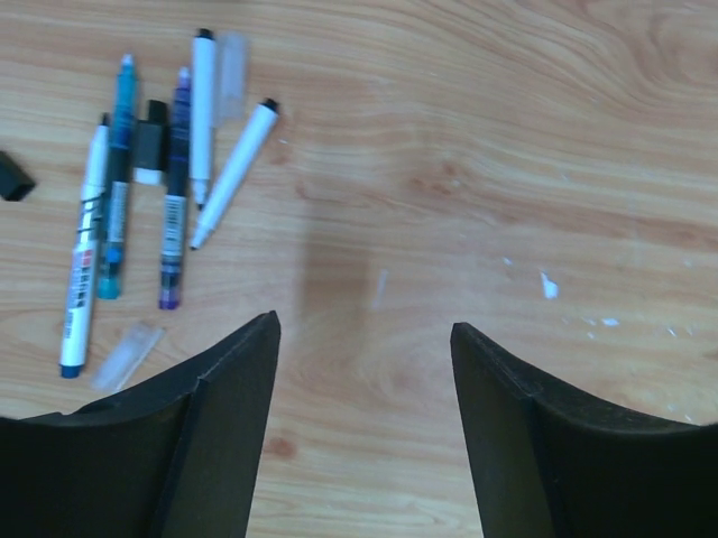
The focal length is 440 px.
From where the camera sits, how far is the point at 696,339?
0.249 metres

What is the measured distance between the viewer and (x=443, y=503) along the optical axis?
0.253 metres

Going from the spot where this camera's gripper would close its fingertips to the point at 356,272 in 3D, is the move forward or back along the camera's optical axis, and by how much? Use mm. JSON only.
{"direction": "forward", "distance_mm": 84}

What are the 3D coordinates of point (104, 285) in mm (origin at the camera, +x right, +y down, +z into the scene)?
(-132, 6, 220)

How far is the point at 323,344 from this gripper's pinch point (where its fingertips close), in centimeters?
9.3

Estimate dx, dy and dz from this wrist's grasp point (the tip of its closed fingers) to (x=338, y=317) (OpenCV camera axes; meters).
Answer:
(-0.014, 0.006, 0.087)

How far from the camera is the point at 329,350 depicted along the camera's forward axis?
0.238 m

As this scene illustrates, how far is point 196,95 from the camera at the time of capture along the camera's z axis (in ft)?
0.692

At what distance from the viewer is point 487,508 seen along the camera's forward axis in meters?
0.104

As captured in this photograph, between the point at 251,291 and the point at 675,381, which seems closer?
the point at 251,291

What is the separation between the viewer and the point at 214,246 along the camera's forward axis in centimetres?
22.8

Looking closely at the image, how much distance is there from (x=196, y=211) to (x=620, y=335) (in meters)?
0.242

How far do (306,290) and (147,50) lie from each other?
0.470 ft

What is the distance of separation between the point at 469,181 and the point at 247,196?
11.6 cm

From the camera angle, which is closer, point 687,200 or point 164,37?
point 164,37

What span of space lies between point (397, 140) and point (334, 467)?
183mm

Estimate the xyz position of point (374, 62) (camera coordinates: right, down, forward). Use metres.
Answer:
(0.004, -0.107, 0.221)

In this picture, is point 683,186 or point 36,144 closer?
point 36,144

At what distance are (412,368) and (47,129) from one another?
0.735ft

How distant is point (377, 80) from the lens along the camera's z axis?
8.76 inches

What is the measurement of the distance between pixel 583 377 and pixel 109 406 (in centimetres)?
24.5

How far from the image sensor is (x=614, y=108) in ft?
0.757

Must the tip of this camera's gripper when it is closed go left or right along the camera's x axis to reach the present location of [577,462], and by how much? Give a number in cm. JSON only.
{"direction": "right", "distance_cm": 3.0}

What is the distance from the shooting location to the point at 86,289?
21.9 cm

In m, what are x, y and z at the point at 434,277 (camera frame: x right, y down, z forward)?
(0.037, 0.002, 0.237)
